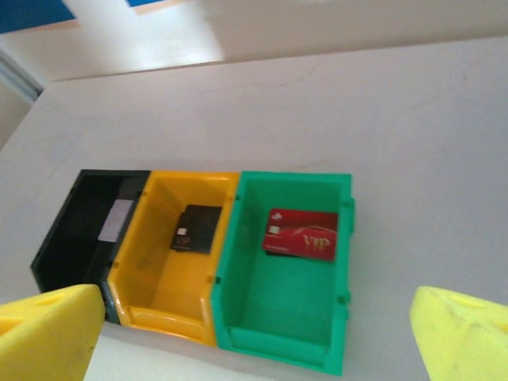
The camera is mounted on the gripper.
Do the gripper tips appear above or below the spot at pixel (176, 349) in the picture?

Above

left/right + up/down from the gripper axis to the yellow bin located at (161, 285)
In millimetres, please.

left 118; down 209

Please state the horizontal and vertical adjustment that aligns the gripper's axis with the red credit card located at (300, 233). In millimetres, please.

right 52; down 136

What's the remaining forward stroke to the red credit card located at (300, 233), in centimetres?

23.3

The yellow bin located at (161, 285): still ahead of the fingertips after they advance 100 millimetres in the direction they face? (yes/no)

Yes

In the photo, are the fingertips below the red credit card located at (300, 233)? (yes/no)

Yes

